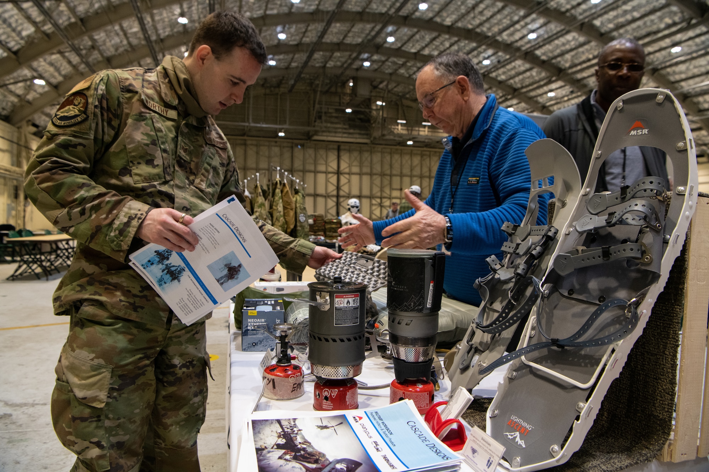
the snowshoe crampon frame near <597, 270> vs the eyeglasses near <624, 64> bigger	The snowshoe crampon frame.
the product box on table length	0.15m.
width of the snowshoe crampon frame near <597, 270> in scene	0.18m.
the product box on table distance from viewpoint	1.55m.
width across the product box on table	0.09m.
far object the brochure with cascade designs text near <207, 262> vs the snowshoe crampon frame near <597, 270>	The brochure with cascade designs text.
